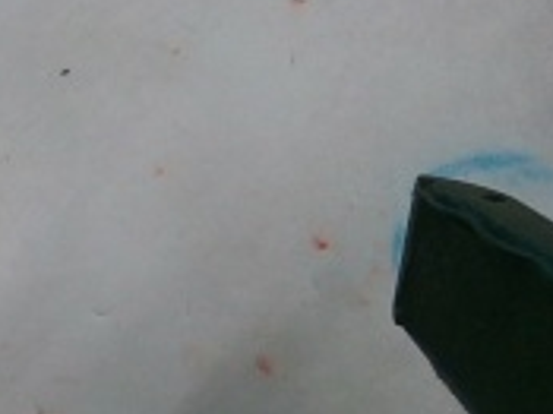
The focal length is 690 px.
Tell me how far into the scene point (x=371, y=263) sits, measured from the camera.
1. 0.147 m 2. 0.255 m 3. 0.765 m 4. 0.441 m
1
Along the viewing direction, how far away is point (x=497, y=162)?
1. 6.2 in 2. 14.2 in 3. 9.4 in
1
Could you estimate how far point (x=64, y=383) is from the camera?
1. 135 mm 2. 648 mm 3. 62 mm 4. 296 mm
1
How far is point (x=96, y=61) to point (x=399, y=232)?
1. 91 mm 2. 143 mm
1
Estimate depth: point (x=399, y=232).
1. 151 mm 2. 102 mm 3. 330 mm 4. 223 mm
1
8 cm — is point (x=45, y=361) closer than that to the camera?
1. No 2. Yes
1
